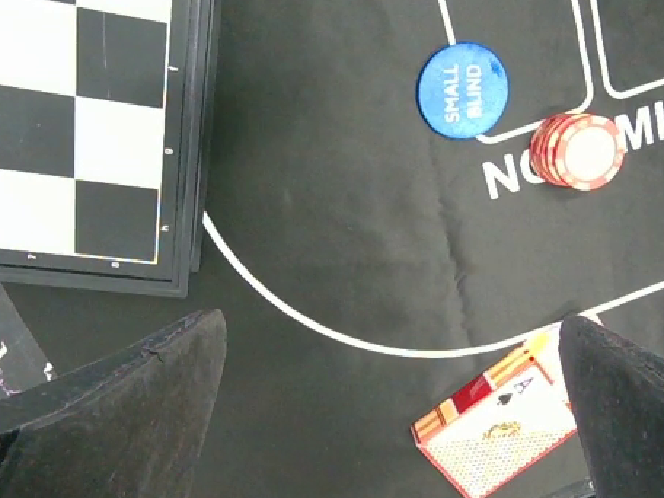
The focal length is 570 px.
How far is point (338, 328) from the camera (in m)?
0.34
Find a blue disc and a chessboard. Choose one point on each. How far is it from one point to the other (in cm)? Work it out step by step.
Blue disc: at (462, 95), depth ≈ 30.1 cm
Chessboard: at (80, 47), depth ≈ 23.3 cm
Gap across the image ≈ 16.5 cm
Depth gap = 30.1 - 23.3 = 6.8 cm
Straight-line distance = √(gap across the image² + depth gap²) = √(16.5² + 6.8²) = 17.8 cm
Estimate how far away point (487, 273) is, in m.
0.34
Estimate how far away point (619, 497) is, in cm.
11.2
